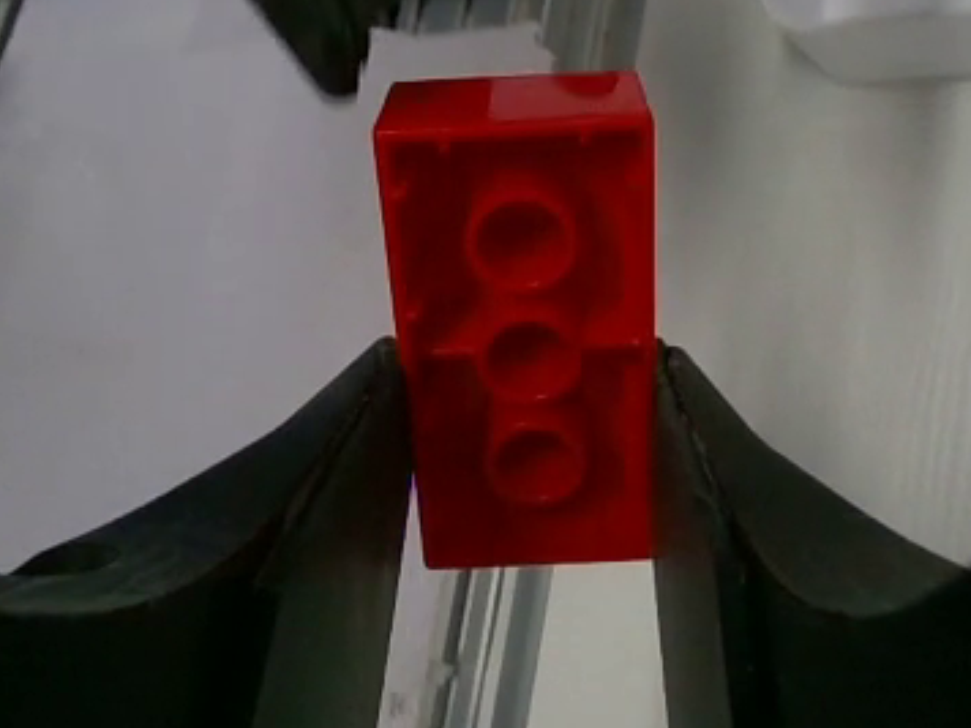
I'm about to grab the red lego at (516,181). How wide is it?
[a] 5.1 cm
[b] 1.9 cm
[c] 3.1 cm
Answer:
c
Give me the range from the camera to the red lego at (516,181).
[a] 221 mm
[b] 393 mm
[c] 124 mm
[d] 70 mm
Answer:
c
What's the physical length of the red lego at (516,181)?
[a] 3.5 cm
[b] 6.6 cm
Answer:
b
